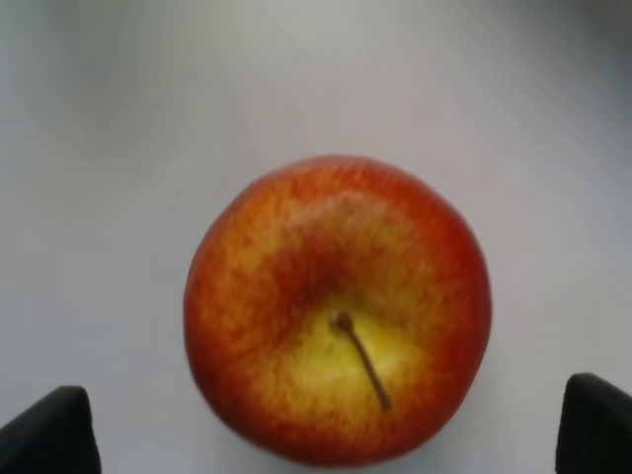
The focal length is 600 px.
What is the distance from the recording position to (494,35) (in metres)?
0.182

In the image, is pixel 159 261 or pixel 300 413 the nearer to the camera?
pixel 300 413

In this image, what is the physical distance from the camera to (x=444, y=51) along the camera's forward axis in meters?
0.183

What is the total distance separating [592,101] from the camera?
0.607 ft

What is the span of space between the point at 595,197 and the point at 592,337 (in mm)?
48

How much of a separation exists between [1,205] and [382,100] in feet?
0.419

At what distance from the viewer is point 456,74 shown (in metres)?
0.185

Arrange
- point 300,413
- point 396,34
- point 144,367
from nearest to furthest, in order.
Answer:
point 300,413, point 396,34, point 144,367

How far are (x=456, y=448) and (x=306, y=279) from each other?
116 millimetres

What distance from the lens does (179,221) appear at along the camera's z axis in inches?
7.80

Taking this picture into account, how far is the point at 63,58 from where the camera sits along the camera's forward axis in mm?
187

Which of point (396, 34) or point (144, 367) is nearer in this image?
point (396, 34)

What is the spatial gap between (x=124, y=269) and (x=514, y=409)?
143mm

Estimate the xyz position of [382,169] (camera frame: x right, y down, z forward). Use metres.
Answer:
(0.015, -0.016, 0.143)

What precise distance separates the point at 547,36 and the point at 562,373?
0.111 m

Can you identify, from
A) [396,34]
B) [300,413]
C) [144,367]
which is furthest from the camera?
[144,367]

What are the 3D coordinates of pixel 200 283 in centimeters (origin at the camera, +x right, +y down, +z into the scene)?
(-2.7, 1.1, 13.9)

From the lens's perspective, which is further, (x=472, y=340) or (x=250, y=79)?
(x=250, y=79)

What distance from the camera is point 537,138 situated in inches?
7.40

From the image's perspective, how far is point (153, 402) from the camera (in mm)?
215

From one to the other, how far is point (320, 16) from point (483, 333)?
0.343 ft

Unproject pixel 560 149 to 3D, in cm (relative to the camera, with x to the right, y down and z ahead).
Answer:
(7.5, -2.8, 18.9)

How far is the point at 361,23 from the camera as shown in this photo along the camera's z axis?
0.597 feet
